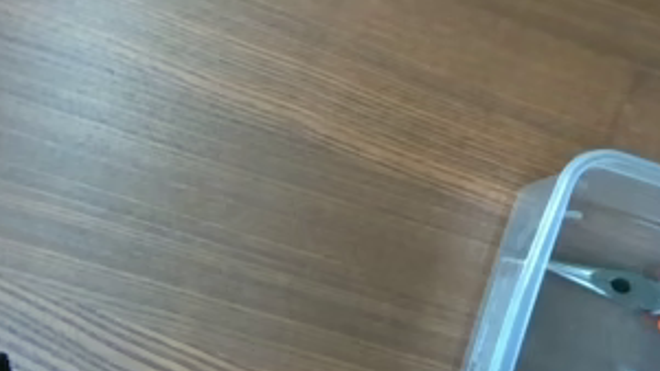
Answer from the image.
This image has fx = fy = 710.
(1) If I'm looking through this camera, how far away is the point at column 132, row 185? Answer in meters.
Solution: 0.372
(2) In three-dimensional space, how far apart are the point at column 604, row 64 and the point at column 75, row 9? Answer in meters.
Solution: 0.284
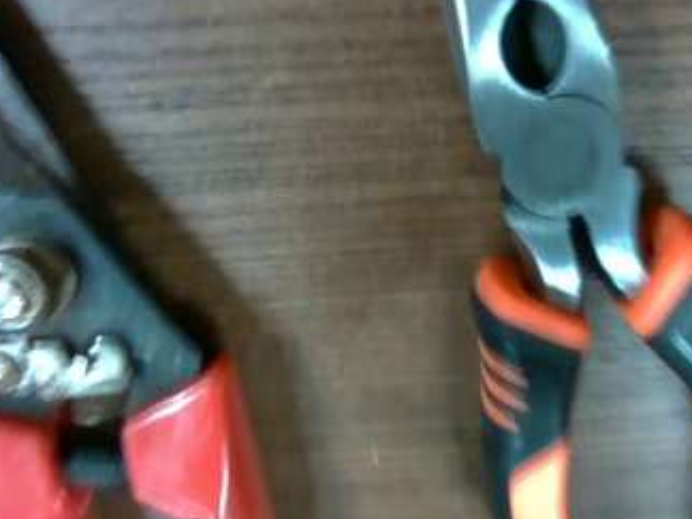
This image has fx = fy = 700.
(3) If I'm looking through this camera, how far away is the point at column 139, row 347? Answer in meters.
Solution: 0.110
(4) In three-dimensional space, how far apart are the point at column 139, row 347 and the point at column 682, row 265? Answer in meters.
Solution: 0.081
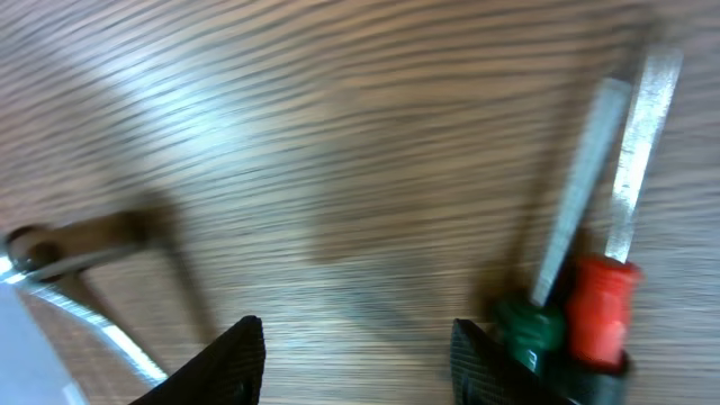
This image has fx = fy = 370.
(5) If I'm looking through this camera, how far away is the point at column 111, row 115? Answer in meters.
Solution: 0.113
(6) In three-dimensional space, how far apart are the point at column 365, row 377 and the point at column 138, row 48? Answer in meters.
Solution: 0.122
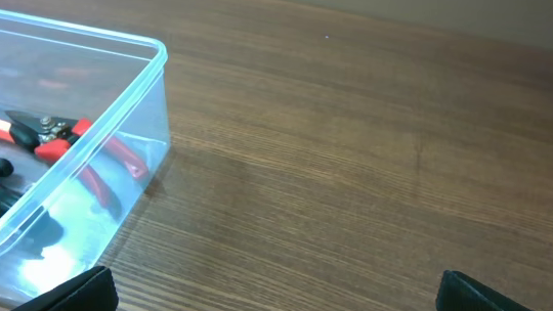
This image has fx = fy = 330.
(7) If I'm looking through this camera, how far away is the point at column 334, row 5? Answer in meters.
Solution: 0.566
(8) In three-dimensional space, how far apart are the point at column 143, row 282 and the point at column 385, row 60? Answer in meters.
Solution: 0.397
